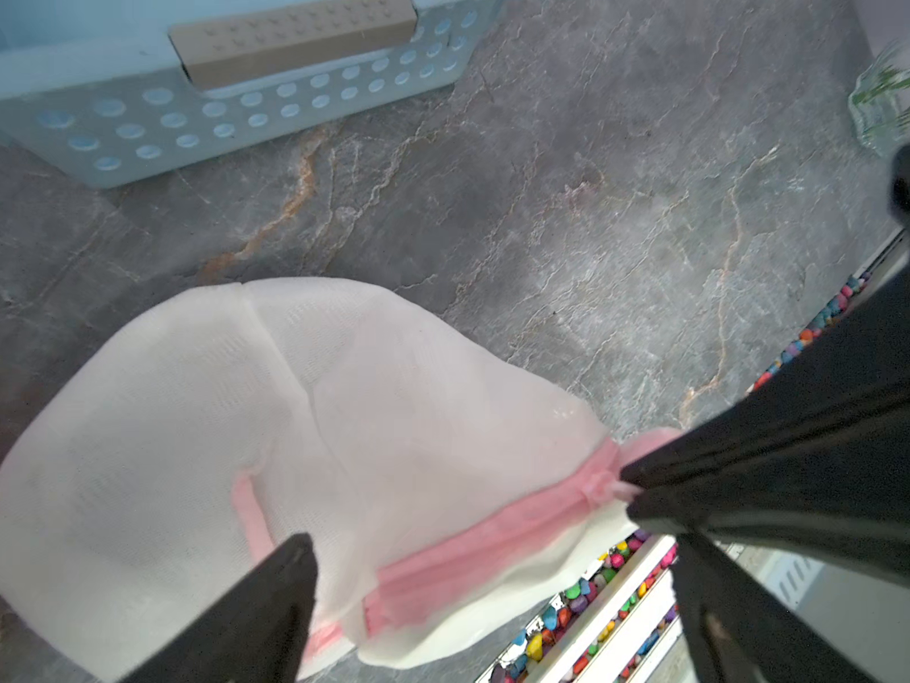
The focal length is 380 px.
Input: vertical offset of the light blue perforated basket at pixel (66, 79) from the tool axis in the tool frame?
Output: up: 0.099 meters
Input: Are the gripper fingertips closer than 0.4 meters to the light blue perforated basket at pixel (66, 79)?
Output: yep
